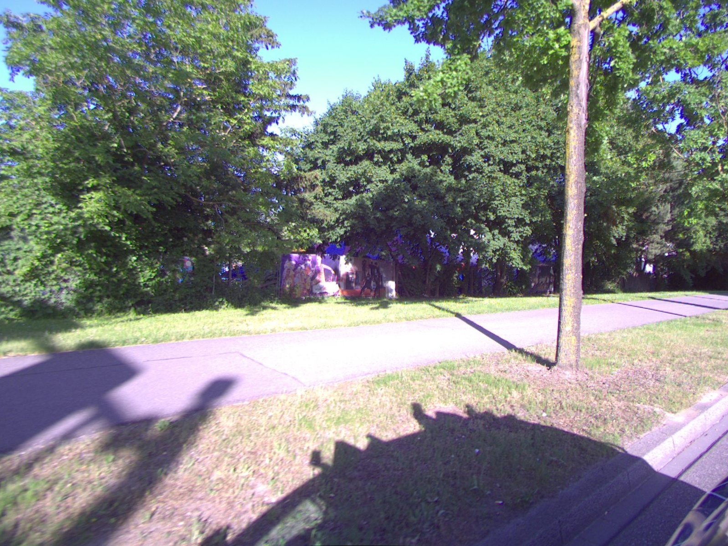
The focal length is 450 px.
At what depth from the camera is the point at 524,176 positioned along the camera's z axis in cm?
2066

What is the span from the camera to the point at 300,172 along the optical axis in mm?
15271

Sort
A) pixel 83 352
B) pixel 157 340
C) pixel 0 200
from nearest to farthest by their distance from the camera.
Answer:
pixel 83 352
pixel 157 340
pixel 0 200

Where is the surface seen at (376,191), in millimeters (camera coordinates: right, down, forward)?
(522, -3103, 17786)

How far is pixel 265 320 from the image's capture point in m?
9.45

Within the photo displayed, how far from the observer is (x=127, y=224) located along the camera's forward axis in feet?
39.1

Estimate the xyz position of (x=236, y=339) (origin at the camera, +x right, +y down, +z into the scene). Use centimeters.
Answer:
(-202, 102, 715)

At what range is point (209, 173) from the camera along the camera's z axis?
1469 centimetres

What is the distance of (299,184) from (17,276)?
8.54 meters

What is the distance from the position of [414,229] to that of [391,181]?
2.01m

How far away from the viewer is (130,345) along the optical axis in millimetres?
6387

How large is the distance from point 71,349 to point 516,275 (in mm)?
26683

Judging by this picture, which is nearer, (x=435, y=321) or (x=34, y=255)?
(x=435, y=321)

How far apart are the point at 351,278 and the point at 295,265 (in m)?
3.37

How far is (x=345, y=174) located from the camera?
58.9ft

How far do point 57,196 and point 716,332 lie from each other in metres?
15.6

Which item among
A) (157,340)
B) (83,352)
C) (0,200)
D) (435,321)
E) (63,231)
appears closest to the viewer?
(83,352)

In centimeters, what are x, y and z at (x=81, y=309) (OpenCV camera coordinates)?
(-756, 92, 1201)

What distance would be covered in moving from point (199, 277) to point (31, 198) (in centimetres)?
480

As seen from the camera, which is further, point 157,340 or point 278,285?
point 278,285

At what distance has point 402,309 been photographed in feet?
39.8

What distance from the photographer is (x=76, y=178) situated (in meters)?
11.5
